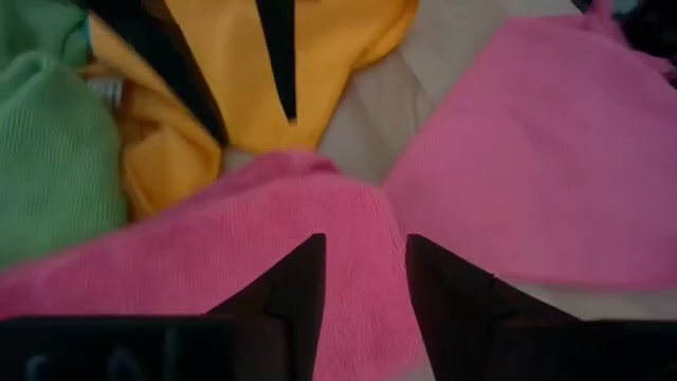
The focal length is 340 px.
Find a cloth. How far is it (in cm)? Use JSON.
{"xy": [61, 197], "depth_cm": 18.8}
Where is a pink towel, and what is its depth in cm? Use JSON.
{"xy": [165, 269], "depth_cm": 19.6}
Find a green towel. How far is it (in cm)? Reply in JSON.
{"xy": [40, 22], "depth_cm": 24.3}
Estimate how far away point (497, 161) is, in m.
0.225
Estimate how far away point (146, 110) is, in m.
0.232
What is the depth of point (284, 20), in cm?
12.8
